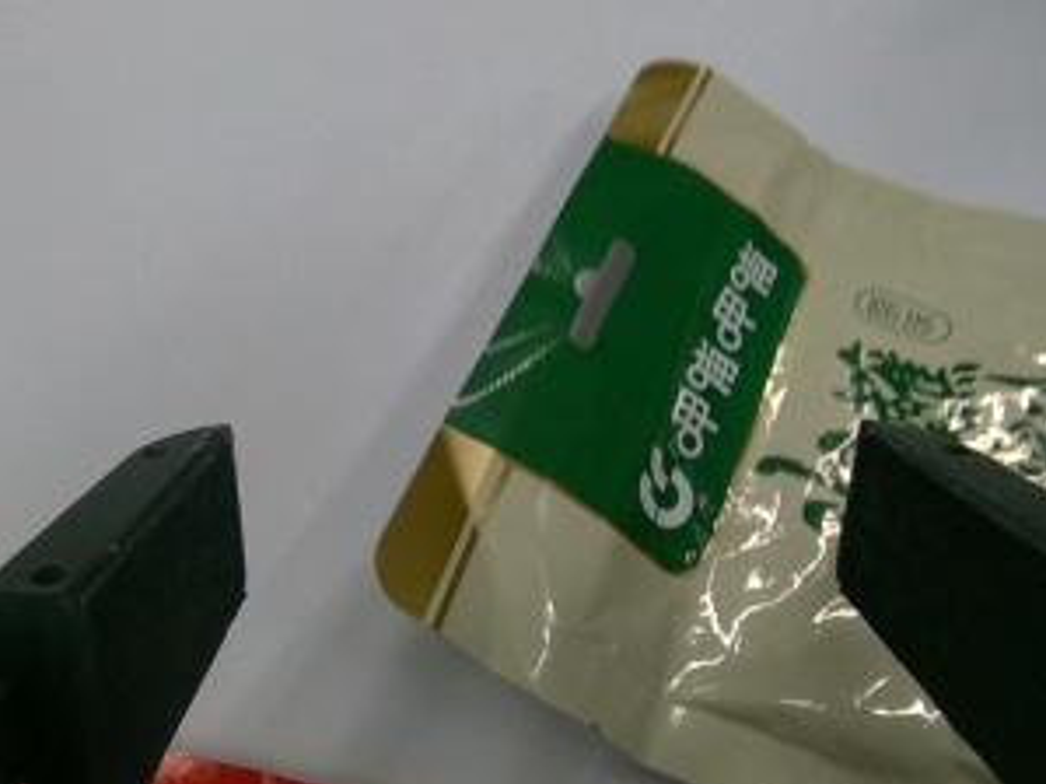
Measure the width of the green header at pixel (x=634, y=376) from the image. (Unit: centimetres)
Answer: 4.9
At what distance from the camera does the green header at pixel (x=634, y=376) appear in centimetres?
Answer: 12.7
